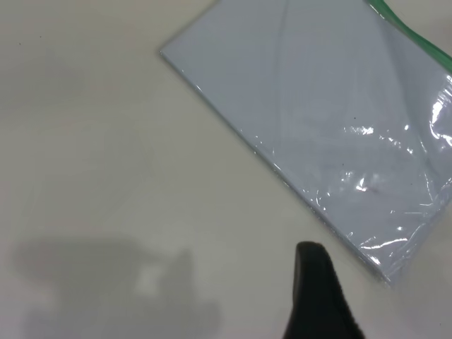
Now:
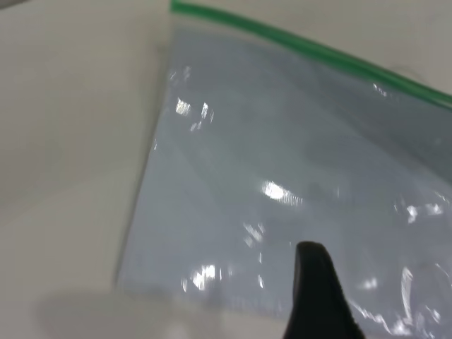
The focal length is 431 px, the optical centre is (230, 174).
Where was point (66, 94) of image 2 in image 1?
out of view
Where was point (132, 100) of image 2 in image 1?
out of view
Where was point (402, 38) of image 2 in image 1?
out of view
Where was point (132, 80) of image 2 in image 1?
out of view
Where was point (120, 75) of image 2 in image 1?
out of view
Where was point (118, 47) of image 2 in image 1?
out of view
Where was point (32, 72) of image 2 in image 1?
out of view
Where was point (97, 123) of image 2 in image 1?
out of view
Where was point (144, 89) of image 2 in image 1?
out of view
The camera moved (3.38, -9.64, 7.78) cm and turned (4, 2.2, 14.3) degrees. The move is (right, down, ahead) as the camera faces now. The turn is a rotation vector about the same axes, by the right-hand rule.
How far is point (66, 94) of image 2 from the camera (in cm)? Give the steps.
Same point in image 1: out of view, so can't triangulate
Depth by eye: about 36.6 cm
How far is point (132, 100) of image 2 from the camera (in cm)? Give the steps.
Same point in image 1: out of view, so can't triangulate
Depth by eye: about 37.4 cm
